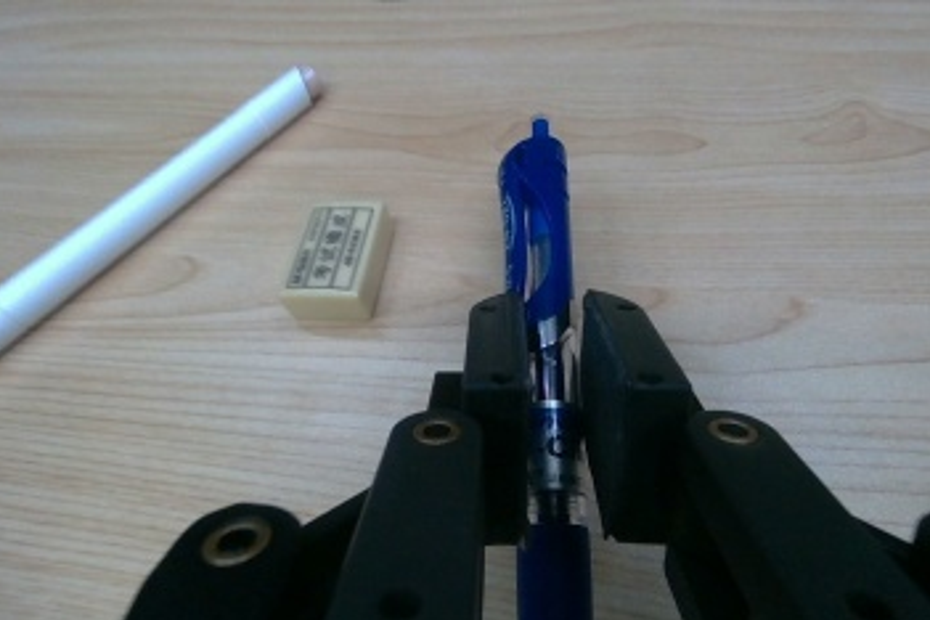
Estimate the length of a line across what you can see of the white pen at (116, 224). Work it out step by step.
True span ≈ 1.4 cm
Endpoints: (104, 208), (133, 245)
Apparent span = √((133 − 104)² + (245 − 208)²) = 47 px
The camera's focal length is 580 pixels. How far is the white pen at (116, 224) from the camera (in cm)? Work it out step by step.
Distance = focal length × true span / apparent span = 580 × 1.4 / 47 = 17.3 cm
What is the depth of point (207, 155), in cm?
18.3
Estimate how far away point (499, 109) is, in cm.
19.4
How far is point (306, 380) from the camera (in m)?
0.146
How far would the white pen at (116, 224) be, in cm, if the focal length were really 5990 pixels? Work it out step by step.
Distance = focal length × true span / apparent span = 5990 × 1.4 / 47 = 178.4 cm
